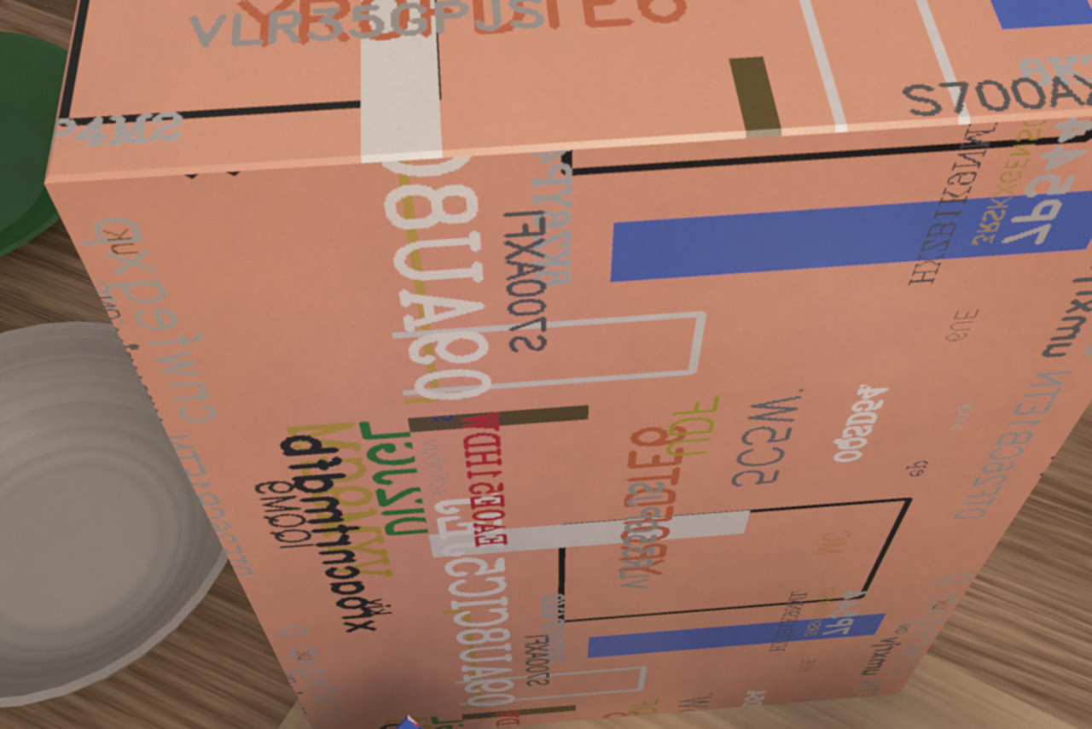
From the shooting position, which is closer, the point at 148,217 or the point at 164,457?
the point at 148,217

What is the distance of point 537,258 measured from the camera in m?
0.214

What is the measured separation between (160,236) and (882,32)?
120 mm

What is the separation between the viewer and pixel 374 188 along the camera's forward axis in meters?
0.196

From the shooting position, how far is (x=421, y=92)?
0.651 ft

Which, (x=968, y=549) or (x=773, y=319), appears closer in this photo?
(x=773, y=319)

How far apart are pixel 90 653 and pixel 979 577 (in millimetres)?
304

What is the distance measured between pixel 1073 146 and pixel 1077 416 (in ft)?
0.300

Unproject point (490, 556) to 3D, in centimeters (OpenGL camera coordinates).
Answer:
(-1.3, -4.6, -30.7)

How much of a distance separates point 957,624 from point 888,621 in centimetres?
8.4

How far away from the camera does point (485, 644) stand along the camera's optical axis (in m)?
0.353

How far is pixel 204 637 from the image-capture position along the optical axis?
1.423 ft

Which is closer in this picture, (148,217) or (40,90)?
(148,217)

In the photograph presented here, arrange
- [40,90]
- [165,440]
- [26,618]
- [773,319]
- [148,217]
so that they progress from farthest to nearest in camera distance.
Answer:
[40,90] > [165,440] > [26,618] > [773,319] > [148,217]

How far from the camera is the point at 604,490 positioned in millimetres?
284

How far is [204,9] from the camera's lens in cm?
20.9

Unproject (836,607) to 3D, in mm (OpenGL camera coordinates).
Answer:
(81, -67, -352)

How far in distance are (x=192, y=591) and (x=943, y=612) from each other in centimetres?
23.6

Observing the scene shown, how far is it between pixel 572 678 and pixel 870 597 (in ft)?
0.304

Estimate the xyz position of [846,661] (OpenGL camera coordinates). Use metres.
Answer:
(0.092, -0.091, -0.389)

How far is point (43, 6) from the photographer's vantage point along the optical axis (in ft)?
6.163

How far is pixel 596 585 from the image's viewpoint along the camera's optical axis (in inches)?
12.85

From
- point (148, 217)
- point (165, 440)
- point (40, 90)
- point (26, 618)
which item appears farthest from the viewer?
point (40, 90)
